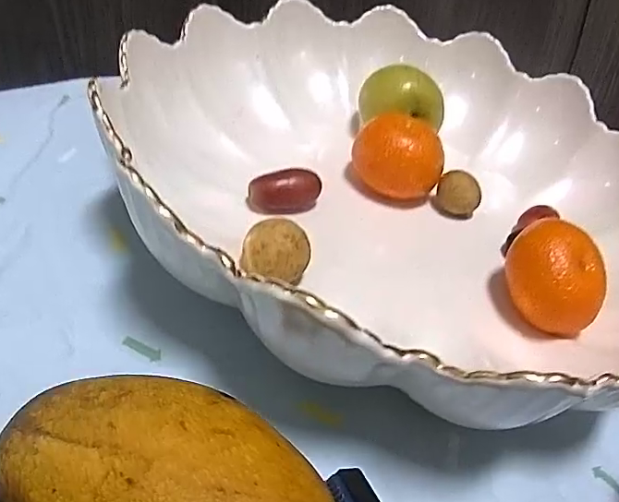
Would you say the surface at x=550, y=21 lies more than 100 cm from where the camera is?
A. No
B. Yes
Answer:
A. No
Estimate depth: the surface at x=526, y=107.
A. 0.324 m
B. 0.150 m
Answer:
A. 0.324 m
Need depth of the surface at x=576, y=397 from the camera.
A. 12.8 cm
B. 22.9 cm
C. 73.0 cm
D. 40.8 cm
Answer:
A. 12.8 cm
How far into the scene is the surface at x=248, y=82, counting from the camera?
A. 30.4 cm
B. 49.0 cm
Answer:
A. 30.4 cm
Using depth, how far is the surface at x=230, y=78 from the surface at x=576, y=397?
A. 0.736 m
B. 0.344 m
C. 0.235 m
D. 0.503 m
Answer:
C. 0.235 m
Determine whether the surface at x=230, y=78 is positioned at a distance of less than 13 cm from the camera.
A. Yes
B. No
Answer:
B. No
